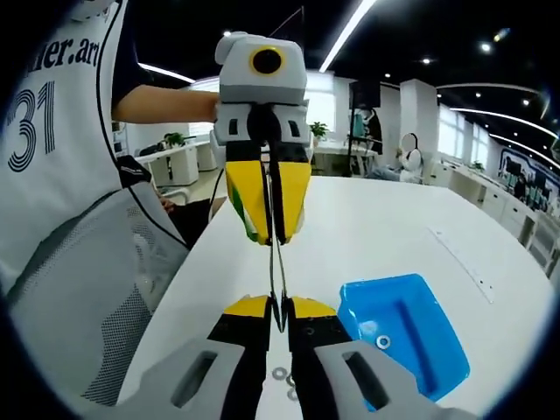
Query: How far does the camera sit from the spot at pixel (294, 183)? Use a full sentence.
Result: Along the camera's viewing axis, the spot at pixel (294, 183) is 0.101 metres out.
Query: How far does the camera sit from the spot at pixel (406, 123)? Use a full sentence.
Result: Along the camera's viewing axis, the spot at pixel (406, 123) is 3.028 metres out.
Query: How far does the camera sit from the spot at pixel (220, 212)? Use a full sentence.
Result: Along the camera's viewing axis, the spot at pixel (220, 212) is 0.468 metres out.
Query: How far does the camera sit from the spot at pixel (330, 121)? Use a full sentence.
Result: Along the camera's viewing axis, the spot at pixel (330, 121) is 3.712 metres out.
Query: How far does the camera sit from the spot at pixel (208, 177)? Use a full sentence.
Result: Along the camera's viewing axis, the spot at pixel (208, 177) is 3.557 metres out.
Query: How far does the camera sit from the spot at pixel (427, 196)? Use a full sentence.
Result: Along the camera's viewing axis, the spot at pixel (427, 196) is 0.621 metres out.
